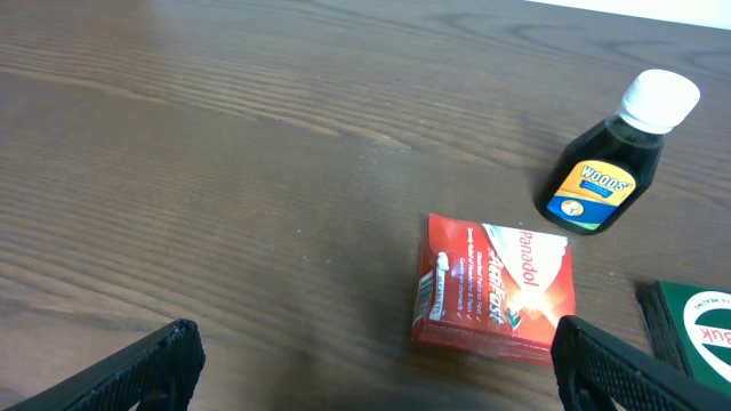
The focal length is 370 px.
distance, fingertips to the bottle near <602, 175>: 196 mm
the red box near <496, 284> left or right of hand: right
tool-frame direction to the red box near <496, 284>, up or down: down
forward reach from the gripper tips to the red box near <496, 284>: 89 mm
